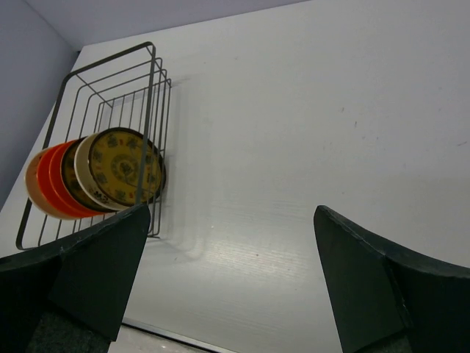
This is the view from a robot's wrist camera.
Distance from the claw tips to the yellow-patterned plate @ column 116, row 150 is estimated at 421 mm.
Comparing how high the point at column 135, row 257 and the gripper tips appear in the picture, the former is lower.
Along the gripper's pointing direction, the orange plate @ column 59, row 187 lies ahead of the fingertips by 213 mm.
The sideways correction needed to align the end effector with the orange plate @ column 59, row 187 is 293 mm left.
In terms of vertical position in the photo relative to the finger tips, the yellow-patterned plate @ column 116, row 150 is further up.
